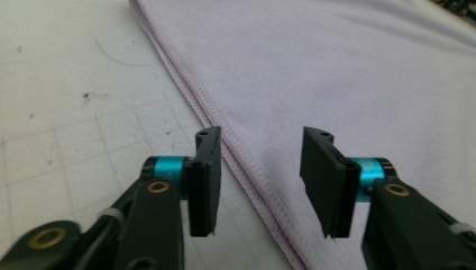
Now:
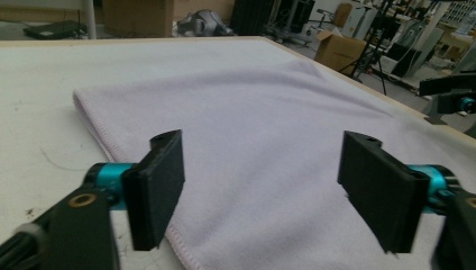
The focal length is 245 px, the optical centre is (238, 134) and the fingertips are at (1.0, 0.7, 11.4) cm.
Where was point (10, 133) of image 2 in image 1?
[68, 20]
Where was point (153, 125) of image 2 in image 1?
[209, 29]
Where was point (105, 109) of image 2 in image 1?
[161, 8]
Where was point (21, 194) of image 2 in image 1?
[78, 78]
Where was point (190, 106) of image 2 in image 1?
[250, 14]
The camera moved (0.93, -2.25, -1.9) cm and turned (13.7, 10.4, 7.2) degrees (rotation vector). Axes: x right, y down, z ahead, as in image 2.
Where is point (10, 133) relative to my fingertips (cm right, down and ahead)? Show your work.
Match in image 1: (68, 20)
Lens distortion: small
Corrected for the turn = (68, 20) rotated by (-13.7, -10.4, -7.2) degrees = (-2, 99)
Disparity in y = 99 - 133 = -34 px
Pixels from centre = 99 - 134 = -35 px
Depth = (focal length * move down - pixels from centre * move ahead) / disparity = (245 * (-2.25) - (-35) * (-1.9)) / (-34) = (-551.25 - 66.5) / (-34) = -617.75 / (-34) = 18.2 cm
Right of the camera ~ -17.1 cm
Down from the camera ~ -0.1 cm
Offset = (right, down, depth) - fingertips = (-17.1, -0.1, 18.2) - (1.0, 0.7, 11.4) = (-18.1, -0.8, 6.8) cm
Between the fingers? no
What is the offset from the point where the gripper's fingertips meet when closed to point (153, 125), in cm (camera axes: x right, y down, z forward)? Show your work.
Match in image 1: (209, 29)
Lens distortion: small
Corrected for the turn = (209, 29) rotated by (-13.7, -10.4, -7.2) degrees = (157, 97)
Disparity in y = 97 - 125 = -28 px
Pixels from centre = 97 - 134 = -37 px
Depth = (focal length * move down - pixels from centre * move ahead) / disparity = (245 * (-2.25) - (-37) * (-1.9)) / (-28) = (-551.25 - 70.3) / (-28) = -621.55 / (-28) = 22.2 cm
Right of the camera = (x - centre x) * depth / focal length = (153 - 238) * 22.2 / 245 = -7.7 cm
Down from the camera = (y - centre y) * depth / focal length = (125 - 134) * 22.2 / 245 = -0.8 cm
Offset = (right, down, depth) - fingertips = (-7.7, -0.8, 22.2) - (1.0, 0.7, 11.4) = (-8.7, -1.5, 10.8) cm
Between the fingers? no
